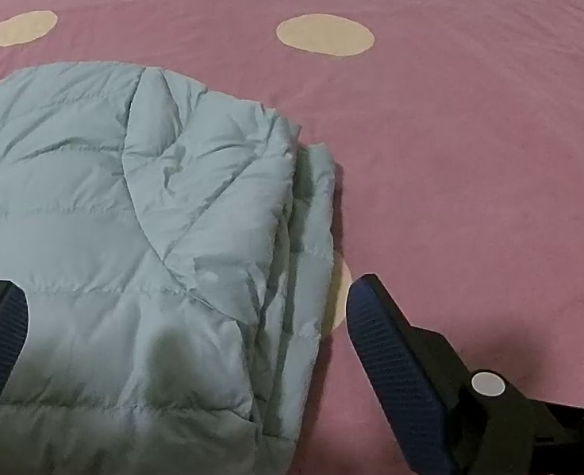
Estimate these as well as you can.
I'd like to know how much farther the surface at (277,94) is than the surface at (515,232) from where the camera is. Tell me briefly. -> By about 4.1 in.
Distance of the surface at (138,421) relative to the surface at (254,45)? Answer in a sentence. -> It's about 16.6 in.
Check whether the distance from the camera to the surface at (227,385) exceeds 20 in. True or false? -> false
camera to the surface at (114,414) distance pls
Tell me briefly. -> About 6.2 in.
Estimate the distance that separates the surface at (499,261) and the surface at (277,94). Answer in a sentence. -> I get 9.5 in.
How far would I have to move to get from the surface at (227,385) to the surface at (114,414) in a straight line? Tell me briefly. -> 1.7 in
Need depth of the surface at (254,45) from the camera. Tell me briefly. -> 19.0 in from the camera.
